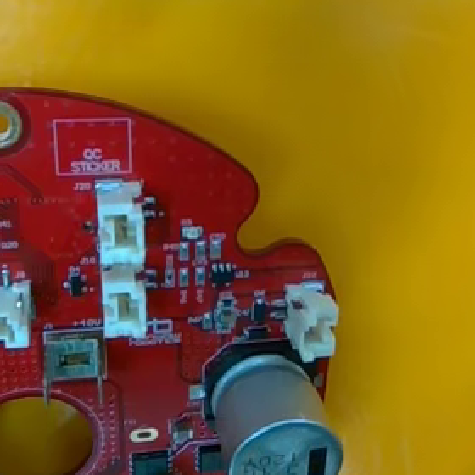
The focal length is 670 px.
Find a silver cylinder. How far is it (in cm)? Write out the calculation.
Position in the image: (275, 435)
Opposite edges: (220, 444), (324, 418)
Apparent size = √((324 - 220)² + (444 - 418)²) = 107 px
True size ≈ 1.5 cm
Distance = focal length × true size / apparent size = 670 × 1.5 / 107 = 9.4 cm
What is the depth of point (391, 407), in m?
0.121
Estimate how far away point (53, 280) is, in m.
0.090
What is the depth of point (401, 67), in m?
0.104
